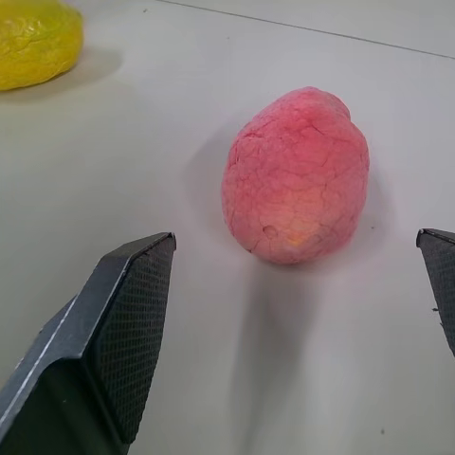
The true width of the peach is 5.5 cm.
As far as I can tell, the peach is 12.9 cm from the camera.
